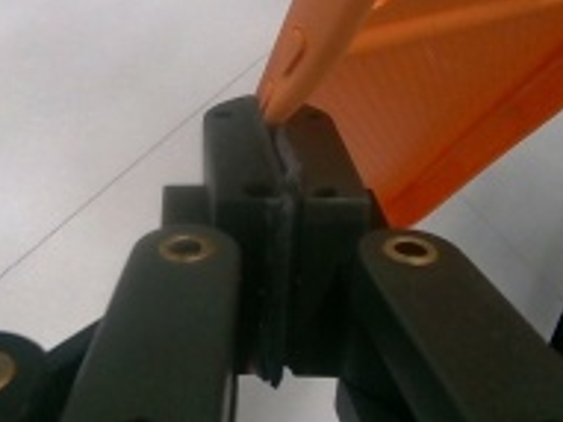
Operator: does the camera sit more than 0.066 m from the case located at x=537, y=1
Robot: yes
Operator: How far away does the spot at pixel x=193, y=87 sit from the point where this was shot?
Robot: It's roughly 0.288 m from the lens.
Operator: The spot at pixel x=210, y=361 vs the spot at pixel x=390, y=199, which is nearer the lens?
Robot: The spot at pixel x=210, y=361 is nearer.
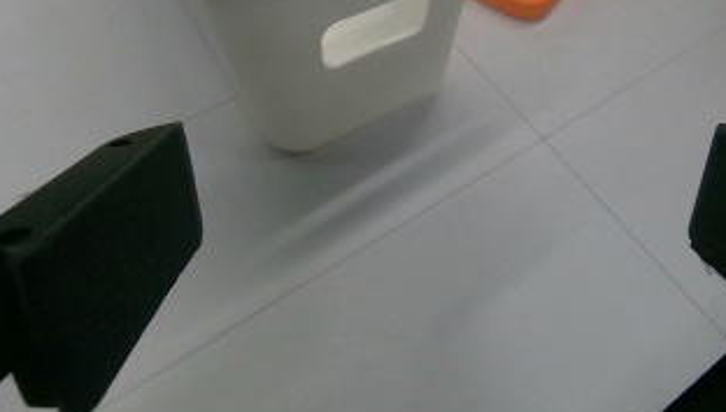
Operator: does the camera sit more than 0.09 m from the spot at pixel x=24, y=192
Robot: yes
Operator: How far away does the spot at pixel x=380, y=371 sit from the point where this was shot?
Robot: It's roughly 0.179 m from the lens.
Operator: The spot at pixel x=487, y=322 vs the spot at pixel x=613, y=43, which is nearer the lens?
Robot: The spot at pixel x=487, y=322 is nearer.
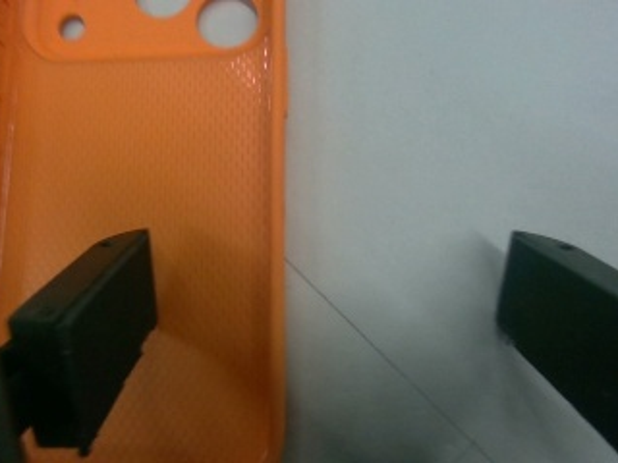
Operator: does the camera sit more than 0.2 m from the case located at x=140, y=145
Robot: no
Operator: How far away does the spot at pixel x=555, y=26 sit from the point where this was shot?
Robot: It's roughly 0.114 m from the lens.
